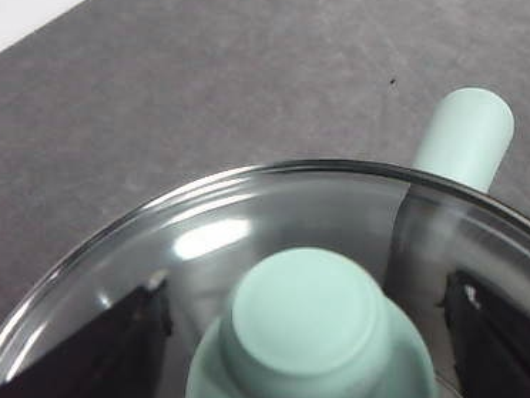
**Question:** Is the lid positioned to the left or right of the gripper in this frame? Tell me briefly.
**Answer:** Right, that's it.

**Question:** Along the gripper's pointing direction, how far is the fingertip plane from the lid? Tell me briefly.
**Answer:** Looks like 0.067 meters.

